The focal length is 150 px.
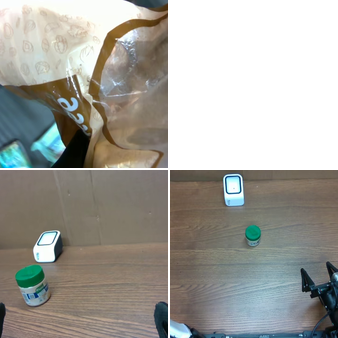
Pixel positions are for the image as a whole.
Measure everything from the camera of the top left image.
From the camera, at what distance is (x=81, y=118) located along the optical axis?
0.091 metres

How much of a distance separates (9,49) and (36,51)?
0.72 inches

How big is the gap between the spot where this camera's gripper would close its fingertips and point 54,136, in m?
0.270

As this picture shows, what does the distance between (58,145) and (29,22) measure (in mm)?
298

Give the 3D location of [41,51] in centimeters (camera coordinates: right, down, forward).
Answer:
(-2.7, -2.1, 9.8)

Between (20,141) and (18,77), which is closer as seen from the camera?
(18,77)

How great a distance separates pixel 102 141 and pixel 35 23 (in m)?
0.084

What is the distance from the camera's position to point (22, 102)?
371 mm

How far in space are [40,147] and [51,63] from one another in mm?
296

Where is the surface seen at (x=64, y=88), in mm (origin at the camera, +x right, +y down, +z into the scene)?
(-12, 3, 94)

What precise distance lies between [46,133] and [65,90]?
283 mm

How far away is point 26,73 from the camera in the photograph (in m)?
0.099

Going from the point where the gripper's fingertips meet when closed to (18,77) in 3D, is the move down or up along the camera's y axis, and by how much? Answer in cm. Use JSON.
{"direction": "up", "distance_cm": 3.8}

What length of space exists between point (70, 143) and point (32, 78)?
49 mm

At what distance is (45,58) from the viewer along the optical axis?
97 mm

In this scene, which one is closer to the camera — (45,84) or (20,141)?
(45,84)

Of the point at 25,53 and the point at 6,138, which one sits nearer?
the point at 25,53

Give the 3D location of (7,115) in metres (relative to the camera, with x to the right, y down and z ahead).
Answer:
(-0.178, 0.074, 0.359)

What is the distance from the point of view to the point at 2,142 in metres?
0.346

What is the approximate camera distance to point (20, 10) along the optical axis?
100 millimetres

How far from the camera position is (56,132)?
1.136ft

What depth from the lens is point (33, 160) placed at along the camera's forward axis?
13.74 inches

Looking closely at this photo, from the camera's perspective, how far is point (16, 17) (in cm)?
10.1

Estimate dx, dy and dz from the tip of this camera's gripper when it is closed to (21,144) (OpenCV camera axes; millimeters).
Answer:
(-145, 103, 252)
